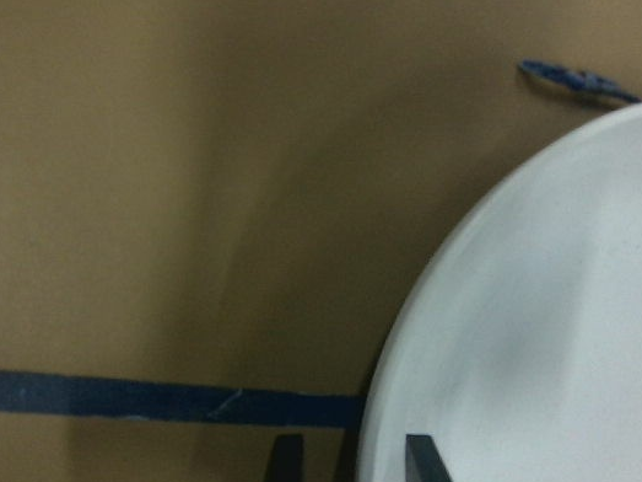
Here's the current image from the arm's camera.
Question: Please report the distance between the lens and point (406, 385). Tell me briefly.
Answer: About 0.162 metres from the camera.

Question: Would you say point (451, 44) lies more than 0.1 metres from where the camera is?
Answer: yes

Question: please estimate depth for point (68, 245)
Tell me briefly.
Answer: The camera is 0.130 metres from point (68, 245).

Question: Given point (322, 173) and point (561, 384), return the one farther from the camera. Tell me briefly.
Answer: My answer is point (561, 384).

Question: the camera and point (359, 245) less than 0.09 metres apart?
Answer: no

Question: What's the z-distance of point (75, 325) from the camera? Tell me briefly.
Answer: 0.133 metres.

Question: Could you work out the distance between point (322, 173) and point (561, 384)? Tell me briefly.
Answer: Best guess: 0.113 metres.

